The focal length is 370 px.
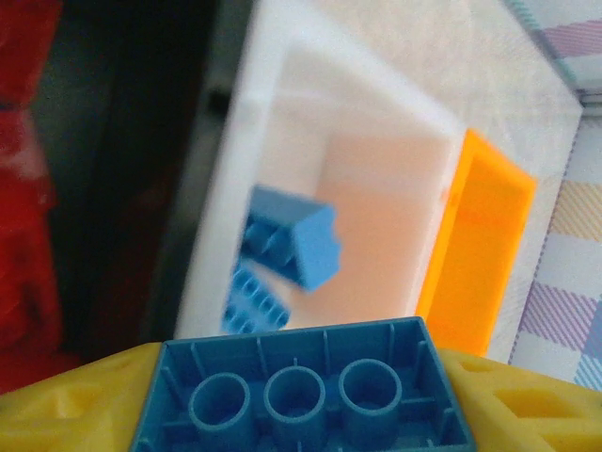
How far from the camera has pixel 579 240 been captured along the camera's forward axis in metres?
0.574

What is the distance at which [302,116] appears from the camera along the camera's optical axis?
0.206 metres

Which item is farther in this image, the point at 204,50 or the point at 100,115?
the point at 100,115

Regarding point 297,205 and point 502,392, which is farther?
point 297,205

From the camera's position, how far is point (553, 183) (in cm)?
52.5

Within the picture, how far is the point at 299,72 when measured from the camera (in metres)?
0.119

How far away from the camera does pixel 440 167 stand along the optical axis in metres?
0.170

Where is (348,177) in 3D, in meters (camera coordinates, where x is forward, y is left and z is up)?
(0.209, -0.030, 0.028)

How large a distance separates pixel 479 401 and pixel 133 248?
94 mm

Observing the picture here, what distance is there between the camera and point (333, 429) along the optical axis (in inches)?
2.89

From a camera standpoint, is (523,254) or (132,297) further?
(523,254)

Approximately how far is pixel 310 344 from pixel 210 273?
0.116ft

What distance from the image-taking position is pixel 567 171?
58.9 cm

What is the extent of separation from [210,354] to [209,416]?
0.013 m

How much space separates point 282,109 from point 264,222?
0.080m

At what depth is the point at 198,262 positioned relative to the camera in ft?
0.324

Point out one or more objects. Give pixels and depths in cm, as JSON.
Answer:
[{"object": "blue brick", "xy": [299, 396], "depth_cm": 7.7}, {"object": "white bin", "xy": [221, 208], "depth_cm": 9.9}]

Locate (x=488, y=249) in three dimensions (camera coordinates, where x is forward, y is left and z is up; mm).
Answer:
(266, -140, -16)
